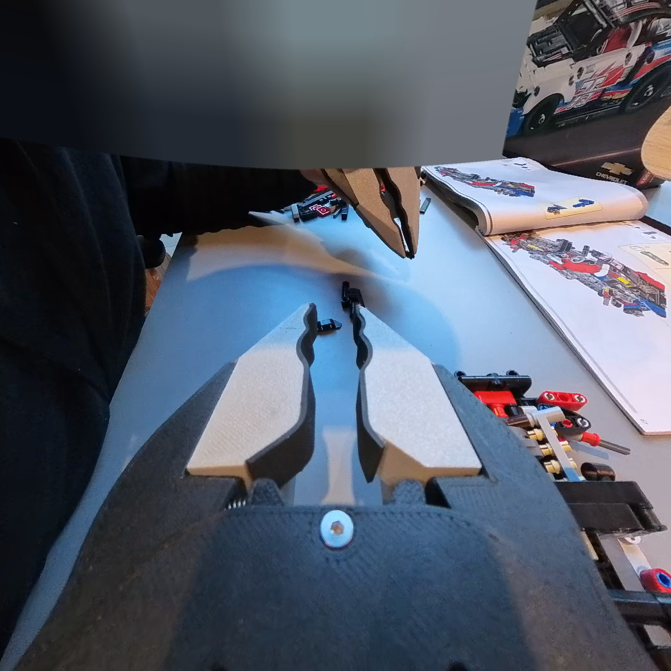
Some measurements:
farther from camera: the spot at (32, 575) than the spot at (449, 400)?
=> Yes.
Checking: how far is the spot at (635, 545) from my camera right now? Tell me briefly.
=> The spot at (635, 545) is at a depth of 5.0 inches.
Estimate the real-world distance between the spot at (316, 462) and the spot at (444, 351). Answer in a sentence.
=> The distance of the spot at (316, 462) from the spot at (444, 351) is about 5.1 inches.
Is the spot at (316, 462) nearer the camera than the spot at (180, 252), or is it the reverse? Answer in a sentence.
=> Weighing the spot at (316, 462) against the spot at (180, 252) for camera distance, the nearer is the spot at (316, 462).
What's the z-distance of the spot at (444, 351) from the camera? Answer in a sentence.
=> The spot at (444, 351) appears at a camera distance of 9.0 inches.
